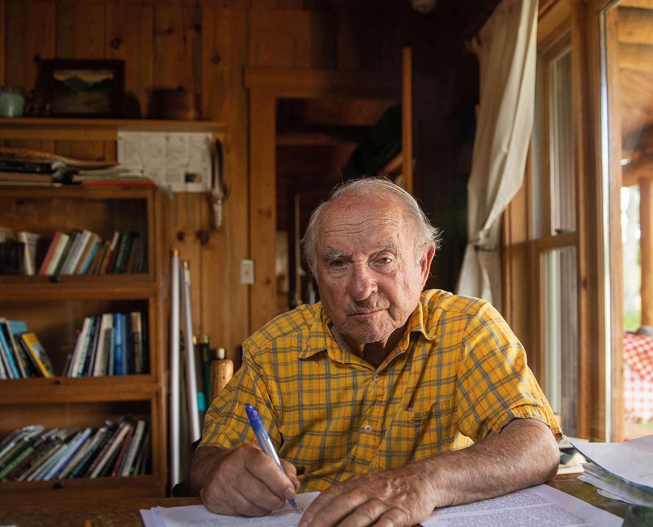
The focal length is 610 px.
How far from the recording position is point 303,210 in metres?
6.94

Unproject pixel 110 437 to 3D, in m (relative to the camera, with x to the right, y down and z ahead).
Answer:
(-0.92, 0.74, 2.54)

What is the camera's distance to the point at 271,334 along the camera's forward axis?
4.49ft

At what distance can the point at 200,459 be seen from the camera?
1.11 m

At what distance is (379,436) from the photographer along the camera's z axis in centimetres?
125

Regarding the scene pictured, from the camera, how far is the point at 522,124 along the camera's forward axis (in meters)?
2.26

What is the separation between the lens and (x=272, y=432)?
1294 millimetres

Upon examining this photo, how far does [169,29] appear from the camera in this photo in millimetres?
3017

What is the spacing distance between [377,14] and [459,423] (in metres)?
2.46

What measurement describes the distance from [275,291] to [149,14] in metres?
1.49

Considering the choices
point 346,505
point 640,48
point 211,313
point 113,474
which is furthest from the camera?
point 211,313

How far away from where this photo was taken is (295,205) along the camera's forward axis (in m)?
6.47

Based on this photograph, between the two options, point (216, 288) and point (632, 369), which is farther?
point (216, 288)

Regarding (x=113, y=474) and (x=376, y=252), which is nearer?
(x=376, y=252)

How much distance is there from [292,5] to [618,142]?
1745mm

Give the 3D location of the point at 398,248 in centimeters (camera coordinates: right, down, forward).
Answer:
(15, -3, 128)

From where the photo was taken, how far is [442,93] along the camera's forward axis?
3097 millimetres

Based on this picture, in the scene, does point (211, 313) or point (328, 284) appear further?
point (211, 313)

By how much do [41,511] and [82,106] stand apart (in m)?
2.45

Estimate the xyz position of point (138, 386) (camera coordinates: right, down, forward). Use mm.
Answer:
(-773, 504, 2467)

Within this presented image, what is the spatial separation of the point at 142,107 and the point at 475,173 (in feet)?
5.33

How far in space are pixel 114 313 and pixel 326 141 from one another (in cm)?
270

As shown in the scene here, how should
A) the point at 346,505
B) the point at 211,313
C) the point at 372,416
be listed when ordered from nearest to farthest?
the point at 346,505 → the point at 372,416 → the point at 211,313
